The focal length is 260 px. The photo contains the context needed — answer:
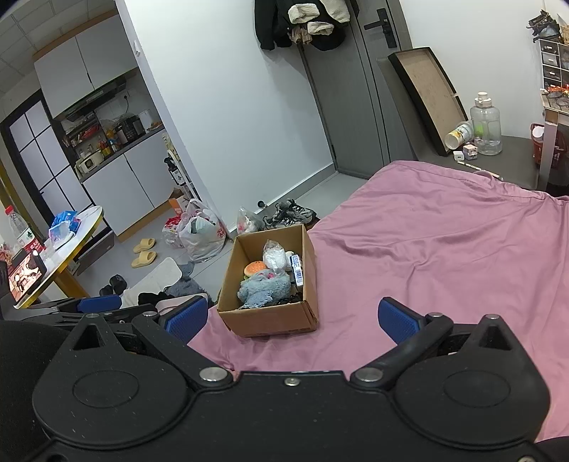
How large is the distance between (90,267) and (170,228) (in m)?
1.371

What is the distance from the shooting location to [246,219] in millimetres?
1486

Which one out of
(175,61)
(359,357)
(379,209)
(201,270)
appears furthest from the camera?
(201,270)

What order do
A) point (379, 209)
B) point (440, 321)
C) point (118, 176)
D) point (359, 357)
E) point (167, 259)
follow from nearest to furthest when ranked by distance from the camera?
point (440, 321), point (359, 357), point (379, 209), point (167, 259), point (118, 176)

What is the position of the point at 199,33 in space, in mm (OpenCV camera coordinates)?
(-497, -1080, 1055)

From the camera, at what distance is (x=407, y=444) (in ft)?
0.109

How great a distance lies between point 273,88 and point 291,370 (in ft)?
5.026

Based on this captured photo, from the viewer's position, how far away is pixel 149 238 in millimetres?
2089

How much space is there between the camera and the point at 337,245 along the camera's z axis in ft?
1.991

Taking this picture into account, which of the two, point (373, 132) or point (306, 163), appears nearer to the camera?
point (373, 132)

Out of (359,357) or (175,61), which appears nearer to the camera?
(359,357)

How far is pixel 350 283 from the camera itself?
51.9 centimetres

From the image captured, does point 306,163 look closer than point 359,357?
No

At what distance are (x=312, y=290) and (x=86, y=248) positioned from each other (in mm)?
3189

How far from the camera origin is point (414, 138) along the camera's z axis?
82.2 cm

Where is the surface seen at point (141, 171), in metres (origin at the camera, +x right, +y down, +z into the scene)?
(-1.439, -0.600, 2.192)

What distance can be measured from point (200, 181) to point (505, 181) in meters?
1.444

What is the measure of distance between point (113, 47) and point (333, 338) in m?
2.886

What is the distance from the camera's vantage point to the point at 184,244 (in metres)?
1.504

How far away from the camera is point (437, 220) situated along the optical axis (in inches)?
21.67

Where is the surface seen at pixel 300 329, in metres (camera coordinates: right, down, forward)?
(0.015, 0.171, 0.458)

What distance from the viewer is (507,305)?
1.058ft

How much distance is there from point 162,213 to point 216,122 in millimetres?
1452
